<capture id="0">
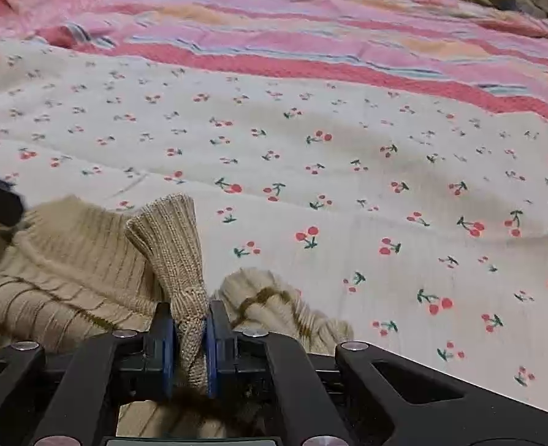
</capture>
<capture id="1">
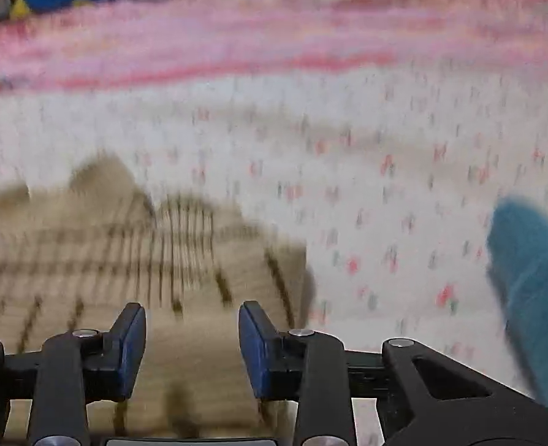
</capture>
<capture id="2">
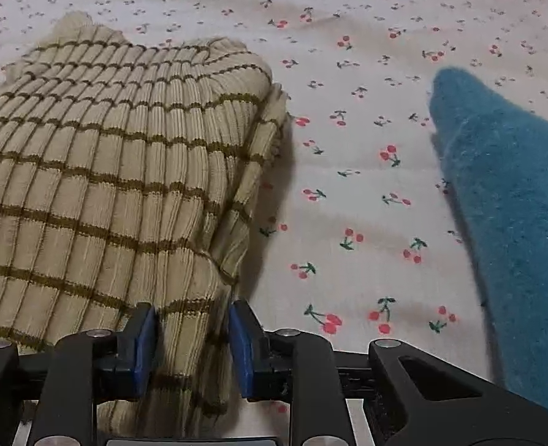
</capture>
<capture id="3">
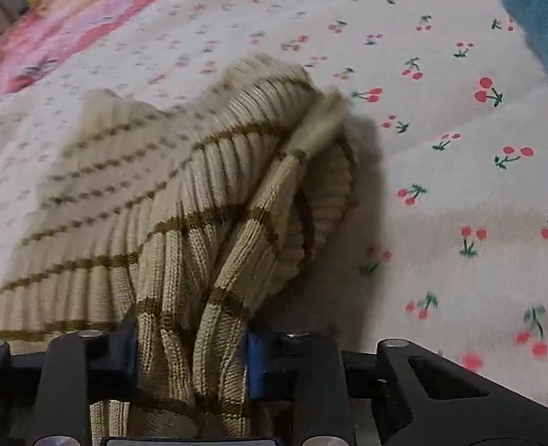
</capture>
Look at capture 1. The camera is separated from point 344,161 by three hundred eighty-three millimetres.
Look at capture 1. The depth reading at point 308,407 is sixty-nine millimetres.
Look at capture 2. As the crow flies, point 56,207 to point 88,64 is one hundred thirty-six millimetres.
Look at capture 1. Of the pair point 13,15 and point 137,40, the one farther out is point 13,15.
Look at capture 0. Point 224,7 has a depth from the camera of six hundred thirty-eight millimetres.
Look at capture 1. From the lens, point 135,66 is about six hundred two millimetres away.
